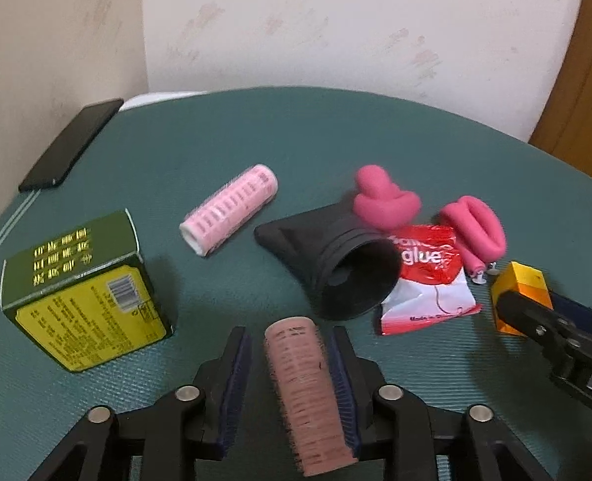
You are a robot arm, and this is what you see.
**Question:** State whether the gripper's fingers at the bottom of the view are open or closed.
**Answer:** Open

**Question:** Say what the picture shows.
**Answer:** The picture shows a black gripper over a dark green table scattered with small objects, including pink cylinders, a box and a packet.

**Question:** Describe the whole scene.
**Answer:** A dark green table with a curved edge holds a green and yellow box, two pink cylinders, a black hollow object, a red and white packet, pink curved pieces and a small orange block. A flat black object lies near the table's edge on the left. Black gripper fingers reach in from the bottom, on either side of one of the pink cylinders.

**Question:** How far does the camera sit from the point at (195, 359)?
**Answer:** 5.5 inches.

**Question:** please estimate depth for the black phone @ (70, 151)
**Answer:** 9.9 inches.

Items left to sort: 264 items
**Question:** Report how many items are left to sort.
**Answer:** There are 264 items left to sort.

